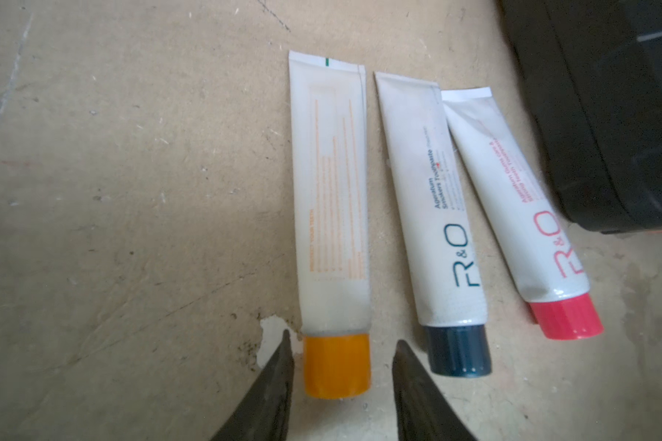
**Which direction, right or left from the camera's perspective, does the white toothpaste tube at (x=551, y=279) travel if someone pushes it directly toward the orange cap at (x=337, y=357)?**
Left

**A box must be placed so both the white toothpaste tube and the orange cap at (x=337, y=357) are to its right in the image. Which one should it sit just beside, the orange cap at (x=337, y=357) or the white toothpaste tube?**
The orange cap

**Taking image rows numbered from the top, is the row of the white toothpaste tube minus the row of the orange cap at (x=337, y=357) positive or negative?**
Negative

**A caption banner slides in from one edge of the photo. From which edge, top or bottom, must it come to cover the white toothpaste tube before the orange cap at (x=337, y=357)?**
Top

